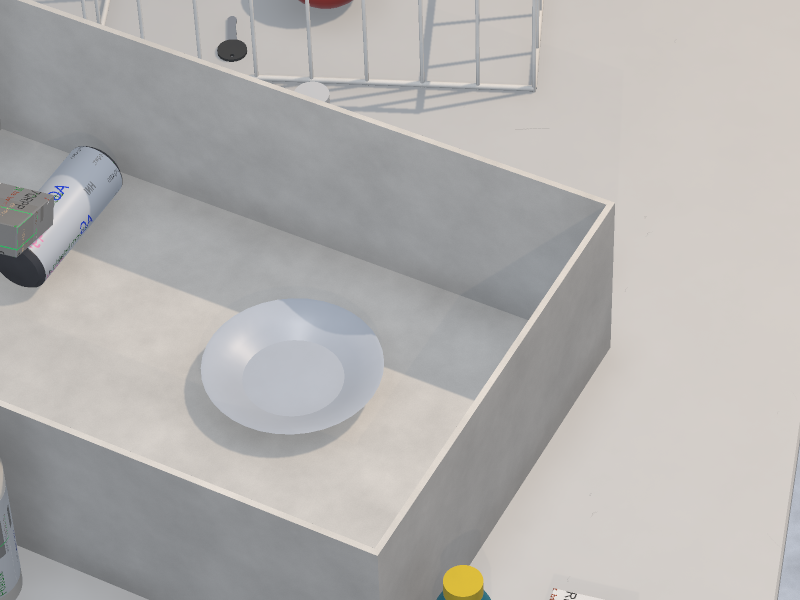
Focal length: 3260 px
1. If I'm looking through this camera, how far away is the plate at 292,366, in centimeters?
The plate at 292,366 appears at a camera distance of 269 centimetres.
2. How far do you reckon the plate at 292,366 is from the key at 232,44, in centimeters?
As the crow flies, the plate at 292,366 to the key at 232,44 is 40 centimetres.
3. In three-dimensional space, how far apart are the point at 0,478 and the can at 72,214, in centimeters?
The point at 0,478 and the can at 72,214 sit about 38 centimetres from each other.
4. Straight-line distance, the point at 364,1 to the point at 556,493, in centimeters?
In the real scene, the point at 364,1 and the point at 556,493 are separated by 51 centimetres, point to point.
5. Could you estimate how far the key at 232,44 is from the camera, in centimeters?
The distance between the lens and the key at 232,44 is 297 centimetres.
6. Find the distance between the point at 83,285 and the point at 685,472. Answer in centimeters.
The 3D distance between the point at 83,285 and the point at 685,472 comes to 54 centimetres.
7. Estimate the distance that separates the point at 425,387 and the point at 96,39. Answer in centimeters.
Between the point at 425,387 and the point at 96,39, the distance is 41 centimetres.
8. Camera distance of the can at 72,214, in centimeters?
The can at 72,214 has a depth from the camera of 276 centimetres.
